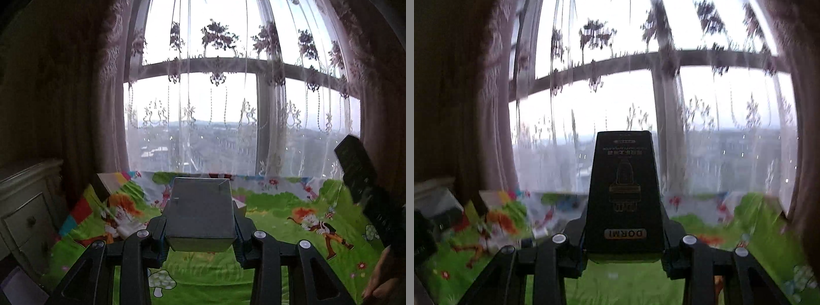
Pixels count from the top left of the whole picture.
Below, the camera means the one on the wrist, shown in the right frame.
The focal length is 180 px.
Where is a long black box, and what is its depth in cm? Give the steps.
Pixel: (624, 192)
Edge pixels: (589, 195), (659, 194)
Size in pixels = √((659 - 589)² + (195 - 194)²) = 70 px
True size ≈ 3.7 cm
Distance from the camera = focal length · true size / size in pixels = 180 · 3.7 / 70 = 9.5 cm
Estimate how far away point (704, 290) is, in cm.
4.6
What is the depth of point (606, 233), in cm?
7.9
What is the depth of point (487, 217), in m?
0.429
